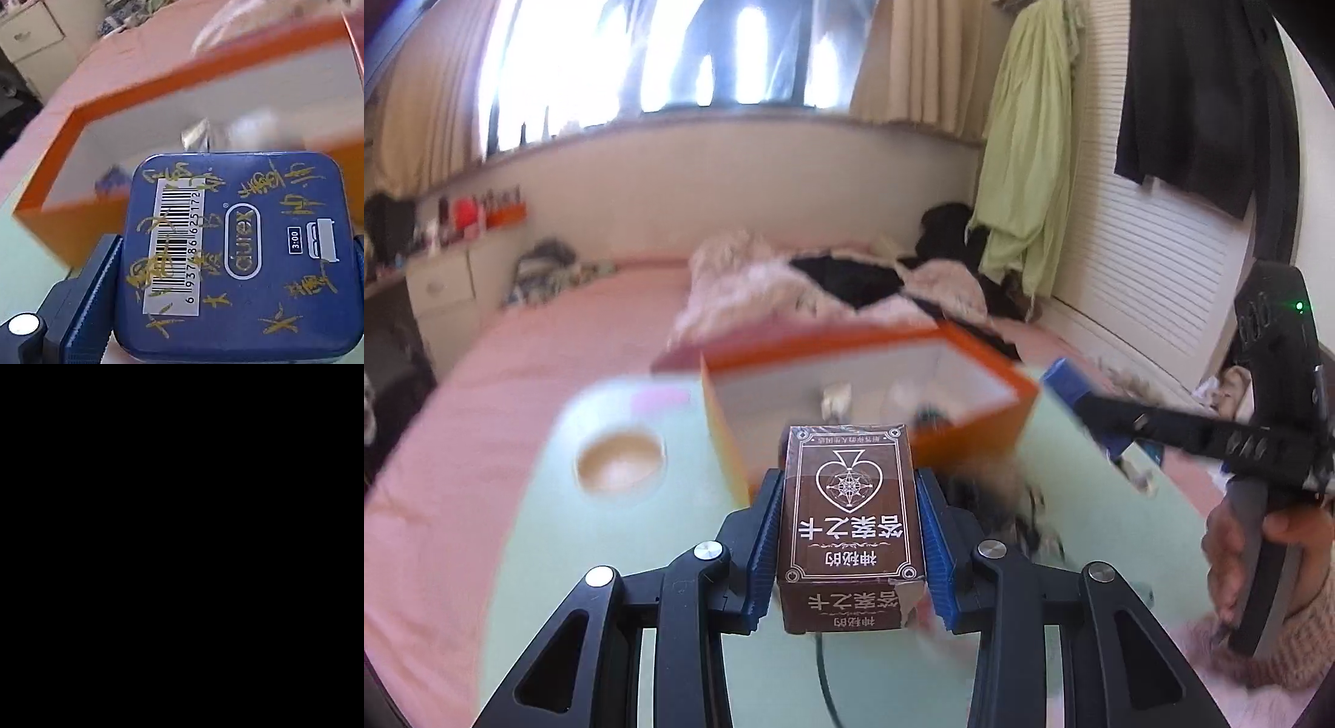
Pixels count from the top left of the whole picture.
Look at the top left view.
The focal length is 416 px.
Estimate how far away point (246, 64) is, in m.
0.299
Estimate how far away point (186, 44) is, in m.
1.047
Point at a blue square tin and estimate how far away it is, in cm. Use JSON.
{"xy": [237, 265], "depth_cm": 9.9}
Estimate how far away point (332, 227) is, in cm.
10.6
